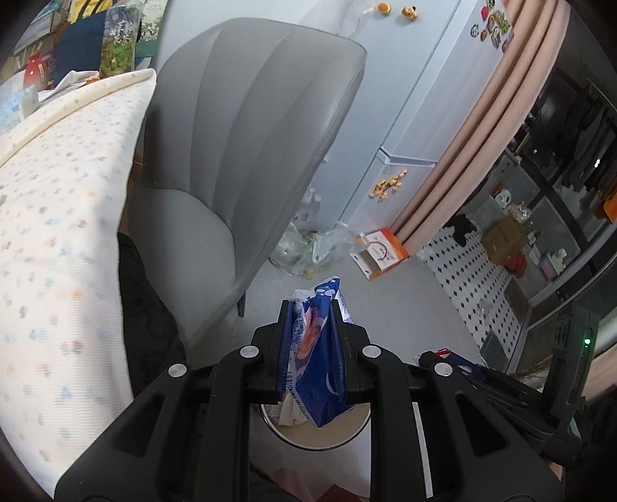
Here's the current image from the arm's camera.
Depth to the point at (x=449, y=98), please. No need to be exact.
It's roughly 63 cm from the lens.
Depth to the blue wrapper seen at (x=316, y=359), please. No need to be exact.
Roughly 10 cm from the viewpoint.
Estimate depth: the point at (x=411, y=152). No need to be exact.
80 cm from the camera.
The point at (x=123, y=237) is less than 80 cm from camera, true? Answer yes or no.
yes
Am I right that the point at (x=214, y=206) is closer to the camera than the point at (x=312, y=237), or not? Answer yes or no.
yes
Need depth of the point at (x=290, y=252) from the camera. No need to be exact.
Estimated at 95 cm.
